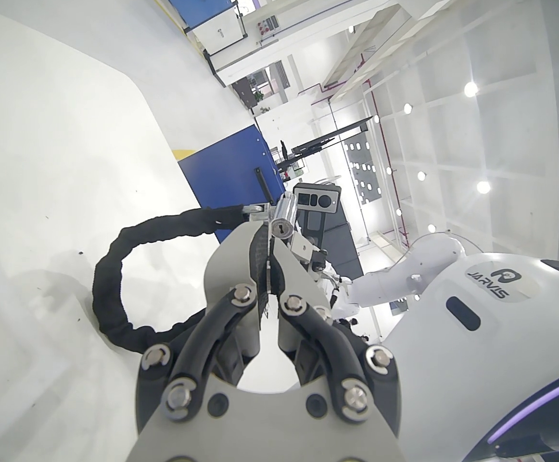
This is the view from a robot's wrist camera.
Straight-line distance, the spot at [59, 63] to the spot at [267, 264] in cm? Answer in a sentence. The distance is about 45.3 centimetres.
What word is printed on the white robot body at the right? JARVIS
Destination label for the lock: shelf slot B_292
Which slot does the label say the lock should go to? B_292
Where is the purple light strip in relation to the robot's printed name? The purple light strip is on the same white robot, below the printed name in the picture.
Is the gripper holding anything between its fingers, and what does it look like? Yes, its fingertips are at a shiny silver cylindrical lock with a black fabric-covered loop attached.
